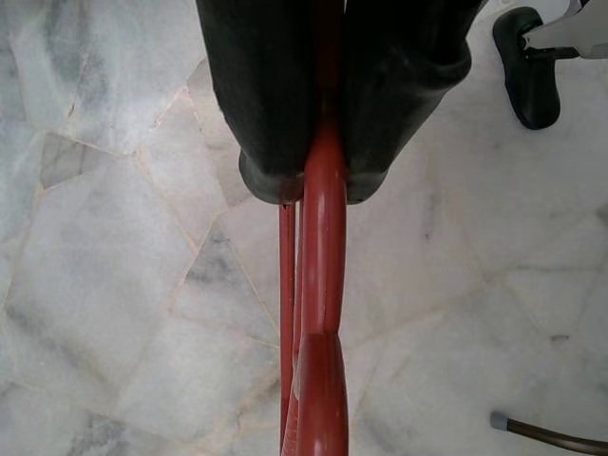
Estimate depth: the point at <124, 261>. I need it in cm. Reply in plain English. The distance from the camera to the point at <124, 261> comes out to 65.7 cm.
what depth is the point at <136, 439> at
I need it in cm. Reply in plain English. The camera is separated from the point at <136, 439> by 67.8 cm.
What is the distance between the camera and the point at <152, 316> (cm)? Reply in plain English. In this image, the depth of the point at <152, 316> is roughly 66.1 cm.
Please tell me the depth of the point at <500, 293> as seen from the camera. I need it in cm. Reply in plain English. The camera sees the point at <500, 293> at a depth of 63.5 cm.
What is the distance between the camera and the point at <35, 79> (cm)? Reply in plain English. The depth of the point at <35, 79> is 64.4 cm.
